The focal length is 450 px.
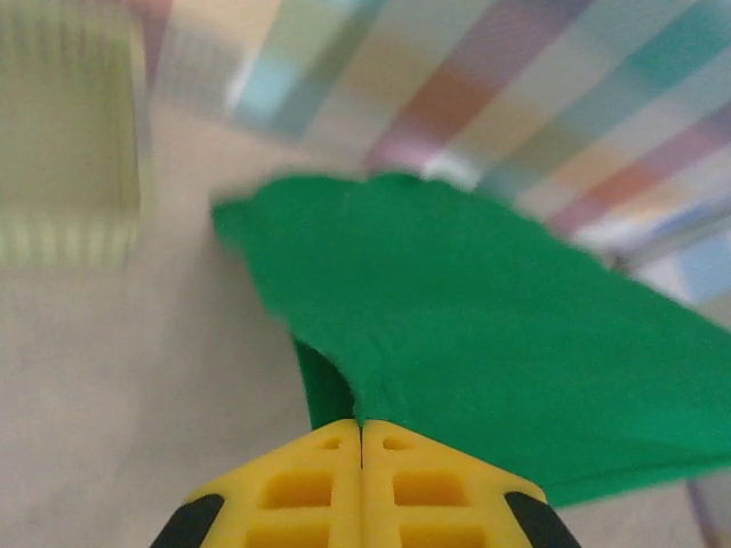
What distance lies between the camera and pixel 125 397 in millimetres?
342

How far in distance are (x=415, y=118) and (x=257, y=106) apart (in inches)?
7.44

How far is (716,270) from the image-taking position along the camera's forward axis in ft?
2.478

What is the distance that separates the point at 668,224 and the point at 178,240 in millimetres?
817

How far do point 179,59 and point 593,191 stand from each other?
605 millimetres

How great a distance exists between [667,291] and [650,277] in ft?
0.136

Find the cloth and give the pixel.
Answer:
[480, 331]

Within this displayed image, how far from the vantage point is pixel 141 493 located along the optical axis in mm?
323

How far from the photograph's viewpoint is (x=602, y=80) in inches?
20.01

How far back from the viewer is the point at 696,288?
30.54 inches

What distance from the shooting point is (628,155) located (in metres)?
0.625

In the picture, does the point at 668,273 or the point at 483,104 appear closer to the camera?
the point at 483,104

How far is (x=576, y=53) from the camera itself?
476 millimetres

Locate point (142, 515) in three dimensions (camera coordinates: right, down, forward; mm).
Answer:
(-155, 172, 318)

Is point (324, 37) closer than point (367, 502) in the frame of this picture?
No

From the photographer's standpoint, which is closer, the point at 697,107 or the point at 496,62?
the point at 496,62

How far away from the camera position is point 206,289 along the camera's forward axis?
1.352ft

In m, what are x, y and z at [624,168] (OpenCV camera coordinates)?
(0.388, -0.157, 0.650)
